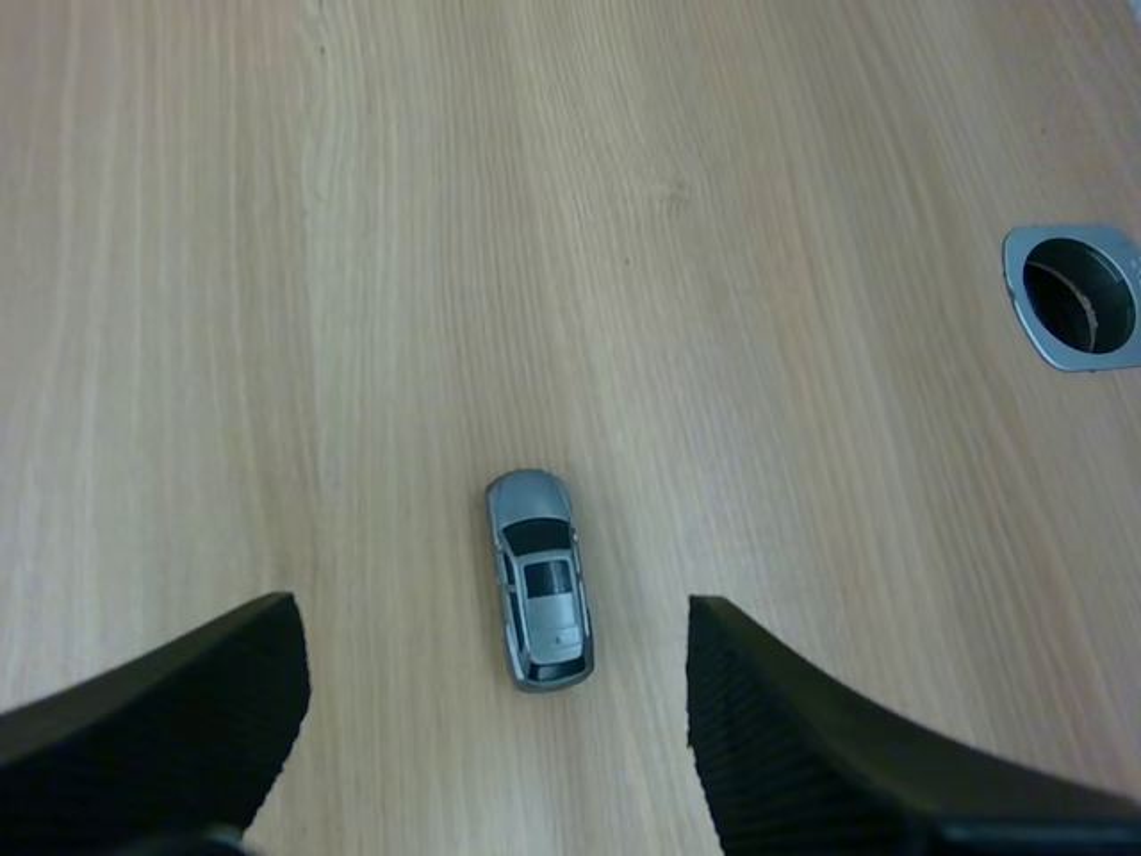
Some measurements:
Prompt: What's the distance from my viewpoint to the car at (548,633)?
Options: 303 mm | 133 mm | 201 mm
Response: 201 mm

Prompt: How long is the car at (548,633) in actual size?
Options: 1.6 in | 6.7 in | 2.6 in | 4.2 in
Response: 2.6 in

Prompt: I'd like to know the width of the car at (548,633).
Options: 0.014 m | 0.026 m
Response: 0.026 m

